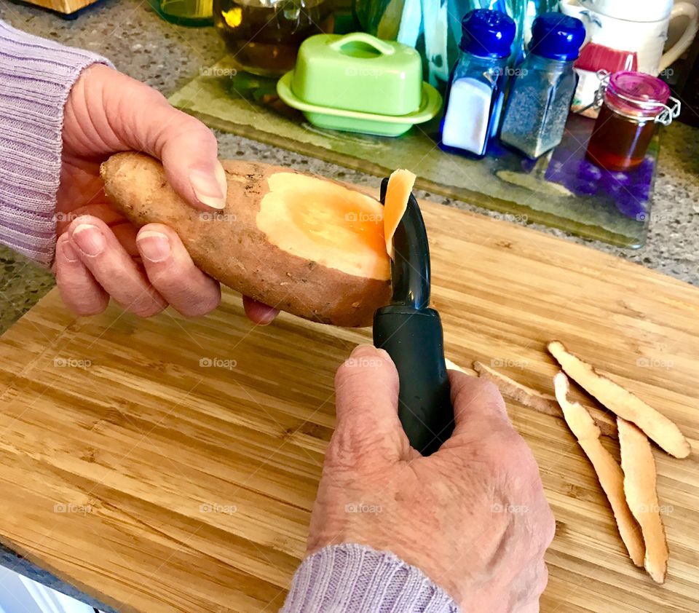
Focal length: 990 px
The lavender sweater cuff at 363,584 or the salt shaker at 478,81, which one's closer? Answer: lavender sweater cuff
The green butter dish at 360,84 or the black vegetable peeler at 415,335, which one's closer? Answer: black vegetable peeler
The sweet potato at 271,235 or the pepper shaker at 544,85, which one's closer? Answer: sweet potato
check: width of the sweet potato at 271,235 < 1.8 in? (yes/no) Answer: no
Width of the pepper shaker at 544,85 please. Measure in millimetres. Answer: 49
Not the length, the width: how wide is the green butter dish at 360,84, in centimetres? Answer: 8
